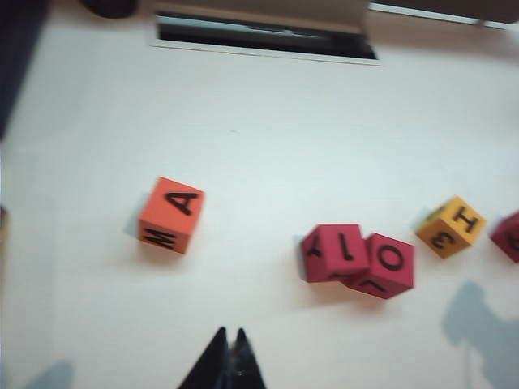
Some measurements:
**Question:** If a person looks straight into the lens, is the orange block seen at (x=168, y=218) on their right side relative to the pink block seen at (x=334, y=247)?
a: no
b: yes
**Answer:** b

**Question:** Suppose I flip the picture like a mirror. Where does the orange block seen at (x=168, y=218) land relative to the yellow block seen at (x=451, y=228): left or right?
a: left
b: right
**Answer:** b

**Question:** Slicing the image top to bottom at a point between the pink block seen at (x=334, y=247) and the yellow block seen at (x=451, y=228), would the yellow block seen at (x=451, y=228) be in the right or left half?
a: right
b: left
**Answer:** a

